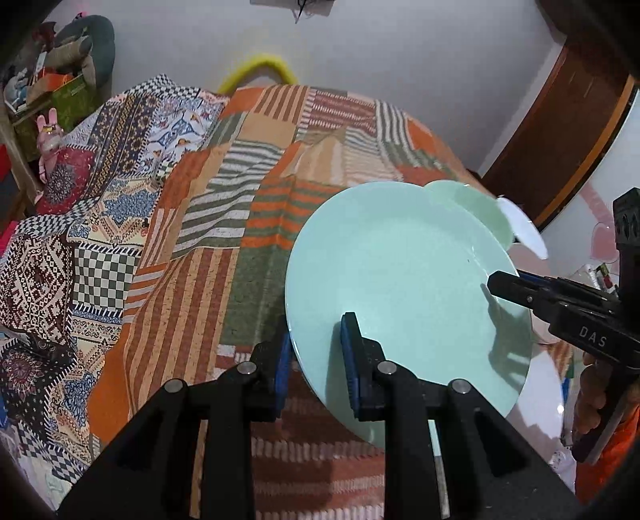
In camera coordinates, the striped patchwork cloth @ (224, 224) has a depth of 10.1 inches.
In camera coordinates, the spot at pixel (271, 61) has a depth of 37.5 inches.
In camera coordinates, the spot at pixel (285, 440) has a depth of 5.8 inches.
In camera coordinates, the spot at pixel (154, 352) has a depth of 7.5 inches.
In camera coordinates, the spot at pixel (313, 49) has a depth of 37.5 inches.
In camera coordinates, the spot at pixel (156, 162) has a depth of 17.1 inches.
